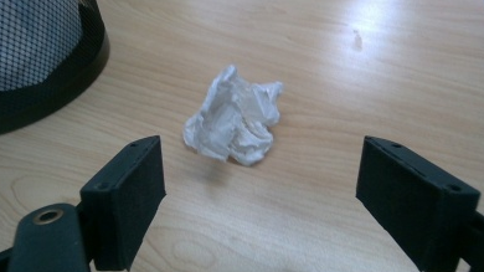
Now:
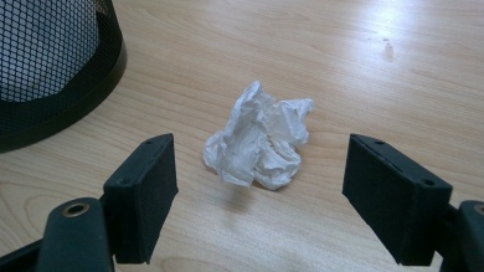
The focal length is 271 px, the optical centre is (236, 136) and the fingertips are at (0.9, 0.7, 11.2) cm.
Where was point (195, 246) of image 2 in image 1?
[174, 216]
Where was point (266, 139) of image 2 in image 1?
[240, 119]
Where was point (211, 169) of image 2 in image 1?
[191, 148]
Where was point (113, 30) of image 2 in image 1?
[96, 22]
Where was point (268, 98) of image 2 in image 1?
[243, 83]
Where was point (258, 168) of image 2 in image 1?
[234, 145]
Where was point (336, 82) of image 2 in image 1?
[308, 70]
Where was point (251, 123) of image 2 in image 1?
[226, 103]
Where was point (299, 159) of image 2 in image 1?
[271, 137]
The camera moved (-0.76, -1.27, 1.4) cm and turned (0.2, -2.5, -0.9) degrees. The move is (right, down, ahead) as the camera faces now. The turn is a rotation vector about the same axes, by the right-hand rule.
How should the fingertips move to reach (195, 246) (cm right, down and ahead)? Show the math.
Match in image 1: (174, 216)
Lens distortion: small
With the camera's turn undone = (174, 216) rotated by (-0.2, 2.5, 0.9) degrees = (185, 215)
Shift in y = 215 - 246 = -31 px
Pixels from centre = 215 - 136 = 79 px
Depth = (focal length * move down - pixels from centre * move ahead) / shift = (271 * (-1.27) - 79 * 1.4) / (-31) = (-344.17 - 110.6) / (-31) = -454.77 / (-31) = 14.7 cm
Right of the camera = (x - centre x) * depth / focal length = (195 - 236) * 14.7 / 271 = -2.2 cm
Down from the camera = (y - centre y) * depth / focal length = (246 - 136) * 14.7 / 271 = 6.0 cm
Offset = (right, down, depth) - fingertips = (-2.2, 6.0, 14.7) - (0.9, 0.7, 11.2) = (-3.1, 5.3, 3.5) cm
Between the fingers? no
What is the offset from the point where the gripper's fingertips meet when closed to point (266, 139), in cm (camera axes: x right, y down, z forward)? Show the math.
Match in image 1: (240, 119)
Lens distortion: small
With the camera's turn undone = (240, 119) rotated by (-0.2, 2.5, 0.9) degrees = (252, 120)
Shift in y = 120 - 139 = -19 px
Pixels from centre = 120 - 136 = -16 px
Depth = (focal length * move down - pixels from centre * move ahead) / shift = (271 * (-1.27) - (-16) * 1.4) / (-19) = (-344.17 - (-22.4)) / (-19) = -321.77 / (-19) = 16.9 cm
Right of the camera = (x - centre x) * depth / focal length = (266 - 236) * 16.9 / 271 = 1.9 cm
Down from the camera = (y - centre y) * depth / focal length = (139 - 136) * 16.9 / 271 = 0.2 cm
Offset = (right, down, depth) - fingertips = (1.9, 0.2, 16.9) - (0.9, 0.7, 11.2) = (1.0, -0.5, 5.7) cm
Between the fingers? no
